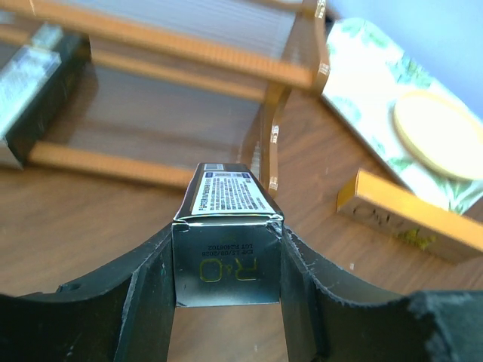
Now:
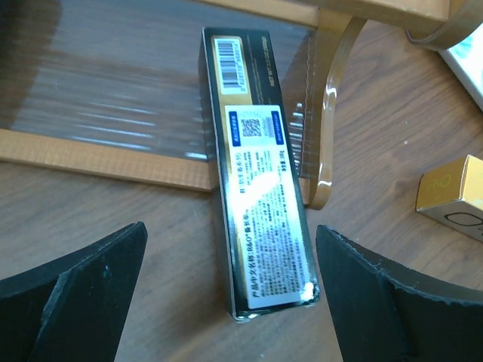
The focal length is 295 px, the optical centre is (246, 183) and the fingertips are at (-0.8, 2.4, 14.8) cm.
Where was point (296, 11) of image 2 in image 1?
[252, 94]
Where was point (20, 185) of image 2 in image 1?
[75, 186]
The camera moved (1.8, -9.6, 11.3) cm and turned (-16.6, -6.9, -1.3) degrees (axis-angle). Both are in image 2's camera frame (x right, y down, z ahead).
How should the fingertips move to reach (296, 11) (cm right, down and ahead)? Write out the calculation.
Same point in image 1: (252, 94)
Lens distortion: small, but the shift is too small to rely on once the turn is undone
Depth by eye ≈ 26.8 cm
Right of the camera ≈ 4.6 cm
Down from the camera ≈ -15.8 cm
Offset = (right, down, depth) - fingertips = (4.6, -15.8, 26.8) - (-0.8, 2.4, 14.8) = (5.4, -18.2, 12.0) cm
If I closed now, would that point be between the fingertips? no
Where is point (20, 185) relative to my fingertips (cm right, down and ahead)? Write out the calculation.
Same point in image 1: (75, 186)
Lens distortion: small
Corrected for the turn = (75, 186) rotated by (16.6, 6.9, 1.3) degrees = (115, 97)
Shift in x = 115 - 20 = 95 px
Pixels from centre = 115 - 246 = -131 px
Depth = (focal length × move right - pixels from centre × move ahead) / shift = (295 × 1.8 - (-131) × 11.3) / 95 = (531 - (-1480.3)) / 95 = 2011.3 / 95 = 21.2 cm
Right of the camera ≈ -16.5 cm
Down from the camera ≈ 0.2 cm
Offset = (right, down, depth) - fingertips = (-16.5, 0.2, 21.2) - (-0.8, 2.4, 14.8) = (-15.7, -2.2, 6.4) cm
If I closed now, would that point be between the fingertips? no
